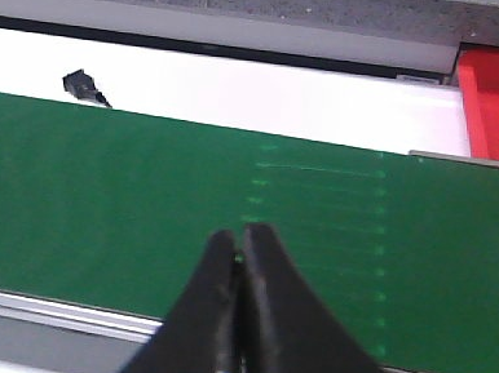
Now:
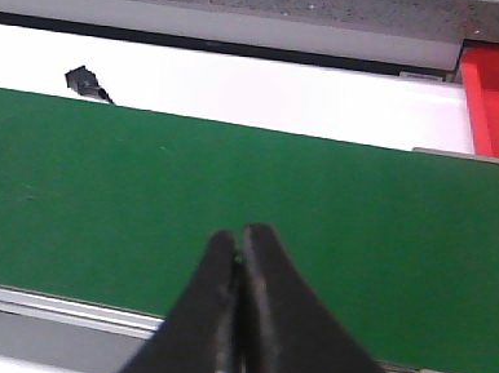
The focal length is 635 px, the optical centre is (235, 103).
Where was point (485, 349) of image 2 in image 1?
[481, 351]
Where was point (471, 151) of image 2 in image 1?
[467, 154]
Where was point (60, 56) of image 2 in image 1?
[57, 59]
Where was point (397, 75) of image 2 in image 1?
[394, 78]
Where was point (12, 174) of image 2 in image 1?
[9, 178]
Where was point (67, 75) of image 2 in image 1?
[65, 79]
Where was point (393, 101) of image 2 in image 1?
[390, 104]
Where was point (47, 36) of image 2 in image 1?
[44, 40]
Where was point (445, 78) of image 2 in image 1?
[442, 80]
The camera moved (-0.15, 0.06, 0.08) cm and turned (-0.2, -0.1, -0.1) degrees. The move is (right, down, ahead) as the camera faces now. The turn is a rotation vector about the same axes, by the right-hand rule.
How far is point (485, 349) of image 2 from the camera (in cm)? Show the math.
In image 1: (481, 351)
Lens distortion: small
With the camera's turn undone = (481, 351) rotated by (0.2, 0.1, 0.1) degrees = (482, 349)
Parallax in x = 482 - 485 = -3 px, too small to triangulate
Estimated depth ≈ 30.7 cm
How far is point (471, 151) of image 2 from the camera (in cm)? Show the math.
In image 1: (467, 154)
Lens distortion: small
With the camera's turn undone = (467, 154) rotated by (0.2, 0.1, 0.1) degrees = (468, 152)
Parallax in x = 468 - 471 = -3 px, too small to triangulate
Estimated depth ≈ 51.2 cm
